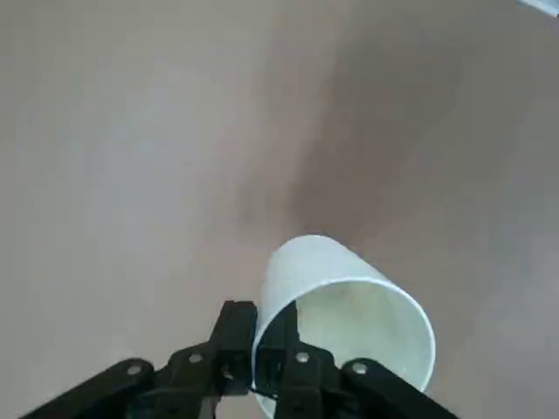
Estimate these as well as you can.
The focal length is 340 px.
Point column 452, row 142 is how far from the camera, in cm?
Approximately 25.1 cm

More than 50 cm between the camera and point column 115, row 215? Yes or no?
No

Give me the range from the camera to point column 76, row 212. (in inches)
Approximately 9.7 in

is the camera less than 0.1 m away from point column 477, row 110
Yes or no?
No

